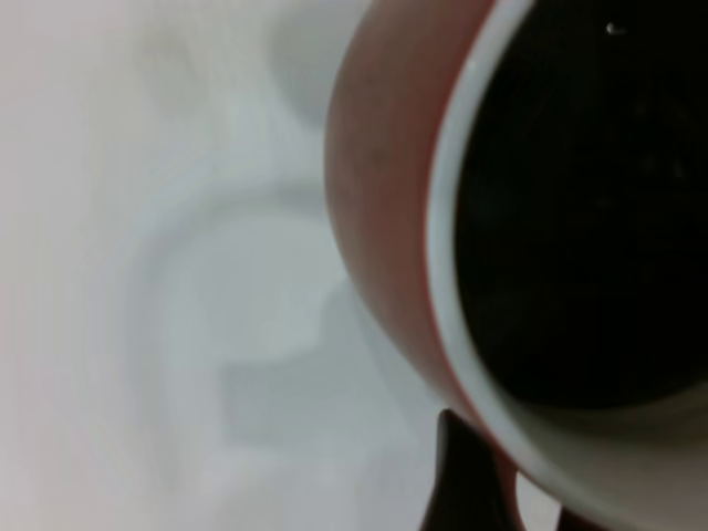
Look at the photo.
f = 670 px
How far away from the viewer does point (256,315) sit in m? Format: JSON
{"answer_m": 0.186}
Is the distance from the camera to point (106,19) greater than the distance to point (178,423)? Format: JSON
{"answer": false}
Need to know if point (345,451) is further from the camera than point (277,68). Format: JSON
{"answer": true}
Less than 0.39 m from the camera: is that where point (91,62) is? Format: JSON
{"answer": true}
Please tell me the depth of point (32,180) as seen from the camera. (Unit: m) Format: JSON
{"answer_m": 0.172}
Can you measure point (91,62) to point (106,19) in m? Format: JSON
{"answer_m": 0.011}
